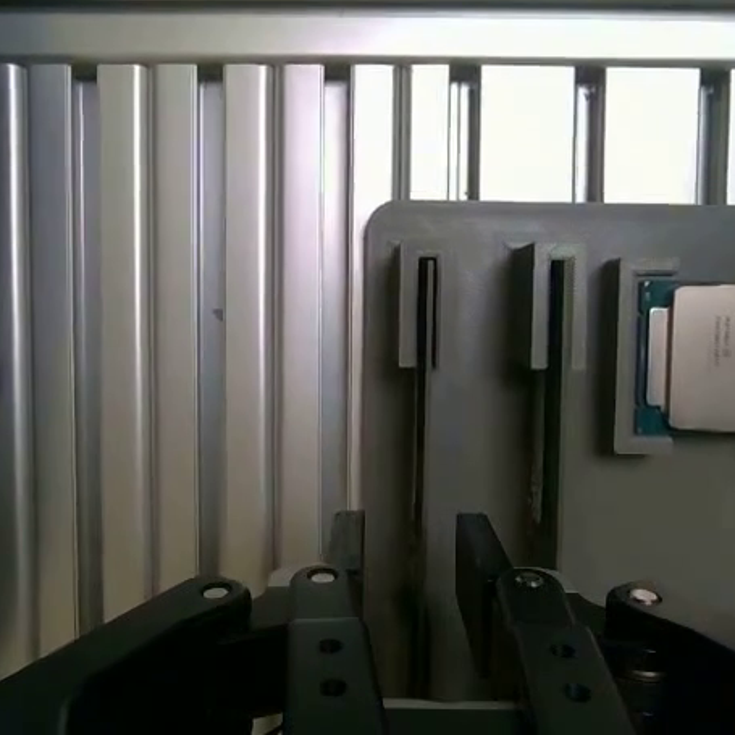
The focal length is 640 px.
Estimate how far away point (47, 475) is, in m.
0.210
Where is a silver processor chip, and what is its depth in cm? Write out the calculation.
Position in the image: (734, 348)
Endpoints: (733, 285), (733, 430)
Apparent size = 430 - 285 = 145 px
True size: about 4.3 cm
Depth = focal length * true size / apparent size = 640 * 4.3 / 145 = 19.0 cm
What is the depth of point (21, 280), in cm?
20.7
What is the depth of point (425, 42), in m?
0.203
